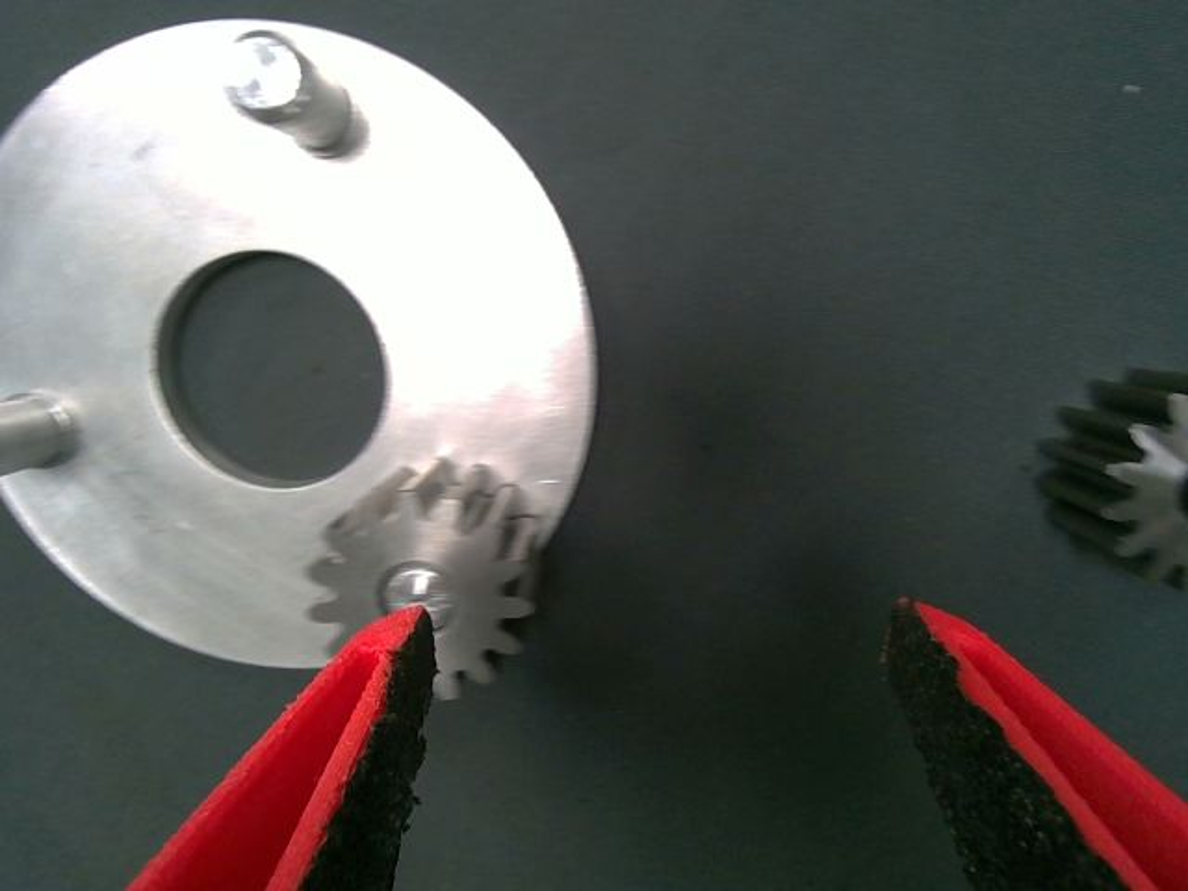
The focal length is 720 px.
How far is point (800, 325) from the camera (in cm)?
15.2
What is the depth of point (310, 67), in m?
0.117
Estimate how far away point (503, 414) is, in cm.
15.0
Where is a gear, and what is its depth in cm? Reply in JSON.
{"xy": [435, 542], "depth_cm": 13.3}
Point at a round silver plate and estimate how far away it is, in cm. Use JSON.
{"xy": [138, 180], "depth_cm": 14.1}
